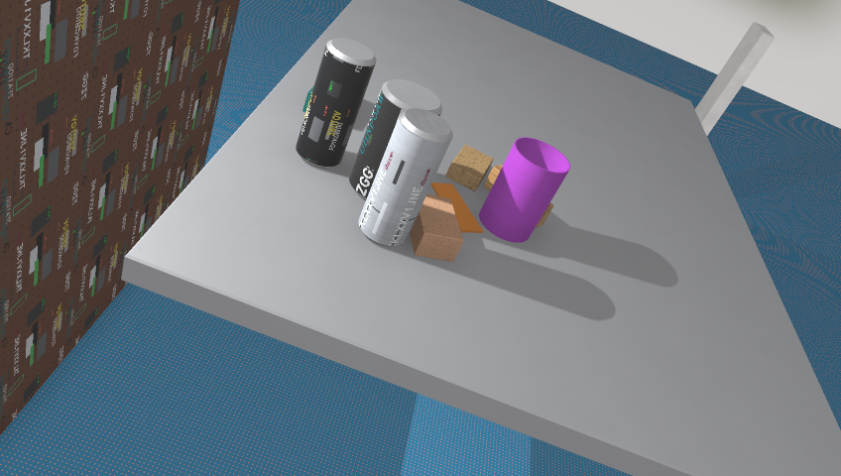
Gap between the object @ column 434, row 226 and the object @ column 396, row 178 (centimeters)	0.5 centimeters
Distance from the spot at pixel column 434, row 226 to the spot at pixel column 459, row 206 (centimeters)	10.8 centimeters
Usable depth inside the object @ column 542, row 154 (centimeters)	9.1 centimeters
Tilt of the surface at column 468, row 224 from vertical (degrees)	90 deg
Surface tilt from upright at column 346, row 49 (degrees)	89 deg
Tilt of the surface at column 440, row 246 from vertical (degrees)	0 deg
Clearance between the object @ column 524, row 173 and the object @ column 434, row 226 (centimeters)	5.4 centimeters
